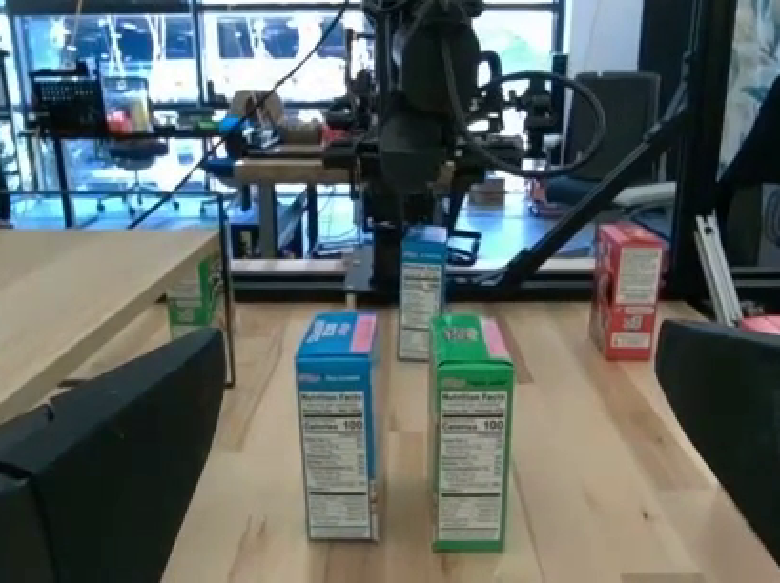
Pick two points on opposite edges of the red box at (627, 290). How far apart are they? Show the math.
Physical size ≈ 6.0 cm
Edges: (596, 288), (656, 293)
Apparent size = √((656 − 596)² + (293 − 288)²) = 60 px
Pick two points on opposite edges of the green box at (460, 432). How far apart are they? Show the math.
Physical size ≈ 4.6 cm
Edges: (429, 431), (509, 434)
Apparent size = √((509 − 429)² + (434 − 431)²) = 80 px
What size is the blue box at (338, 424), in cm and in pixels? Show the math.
Physical size ≈ 14.0 cm
Edges: (335, 312), (343, 537)
Apparent size = √((343 − 335)² + (537 − 312)²) = 225 px
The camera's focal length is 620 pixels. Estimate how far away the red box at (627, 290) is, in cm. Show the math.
Depth = focal length × physical size / apparent size = 620 × 6.0 / 60 = 62.0 cm
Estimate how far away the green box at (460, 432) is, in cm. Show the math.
Depth = focal length × physical size / apparent size = 620 × 4.6 / 80 = 35.6 cm
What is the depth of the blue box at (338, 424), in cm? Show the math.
Depth = focal length × physical size / apparent size = 620 × 14.0 / 225 = 38.6 cm
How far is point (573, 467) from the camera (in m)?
0.460
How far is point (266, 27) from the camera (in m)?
4.636
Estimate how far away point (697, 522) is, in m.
0.401
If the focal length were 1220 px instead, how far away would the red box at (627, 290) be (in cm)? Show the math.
Depth = focal length × physical size / apparent size = 1220 × 6.0 / 60 = 122.0 cm
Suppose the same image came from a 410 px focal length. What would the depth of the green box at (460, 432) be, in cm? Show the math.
Depth = focal length × physical size / apparent size = 410 × 4.6 / 80 = 23.6 cm
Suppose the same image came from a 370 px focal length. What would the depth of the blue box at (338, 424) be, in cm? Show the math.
Depth = focal length × physical size / apparent size = 370 × 14.0 / 225 = 23.0 cm
